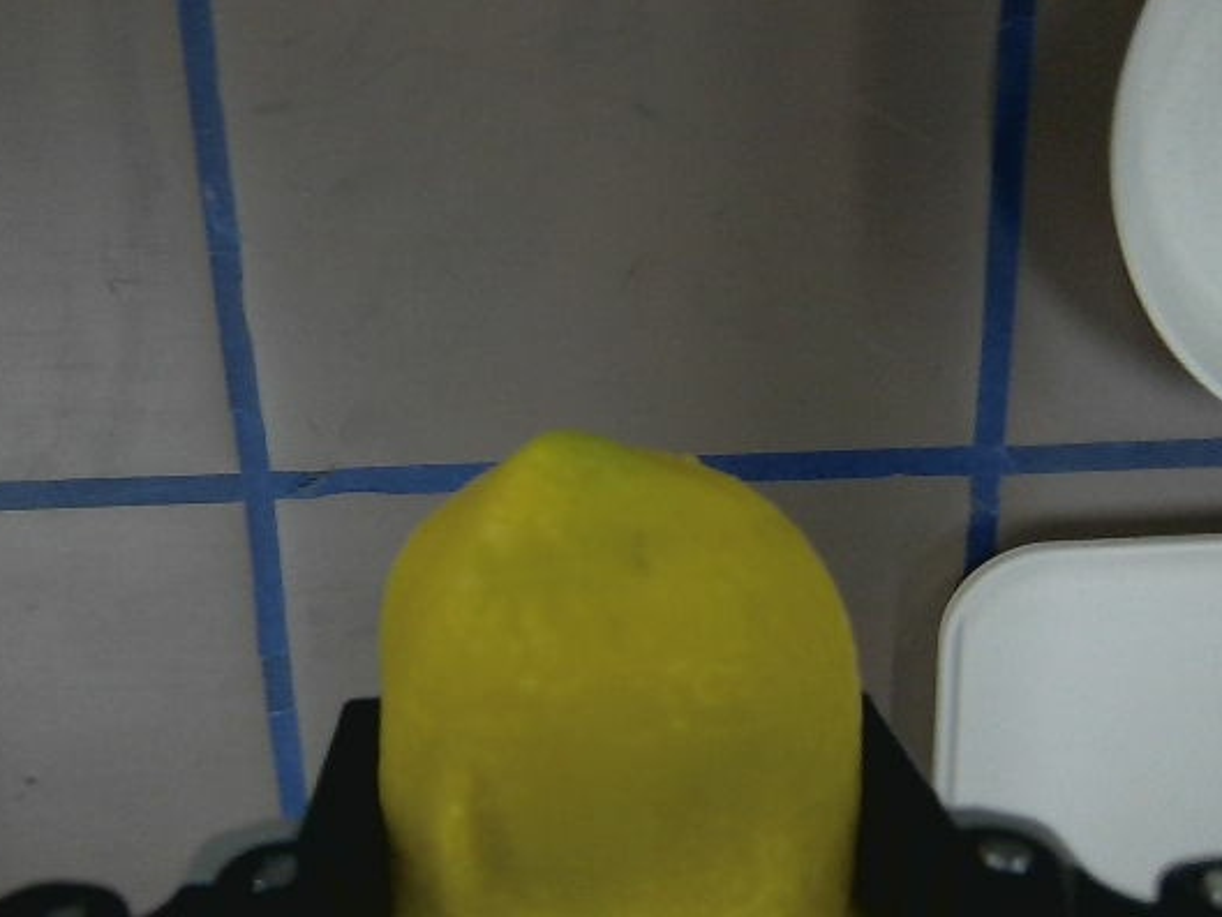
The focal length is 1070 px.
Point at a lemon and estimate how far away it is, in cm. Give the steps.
Position in the image: (620, 673)
Opposite edges: (384, 674), (855, 674)
Size in pixels = 855 − 384 = 471 px
Actual size ≈ 6.4 cm
Distance from the camera = focal length × actual size ÷ size in pixels = 1070 × 6.4 ÷ 471 = 14.5 cm
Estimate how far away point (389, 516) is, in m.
0.35
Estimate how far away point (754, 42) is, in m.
0.31
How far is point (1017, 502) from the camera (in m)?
0.35
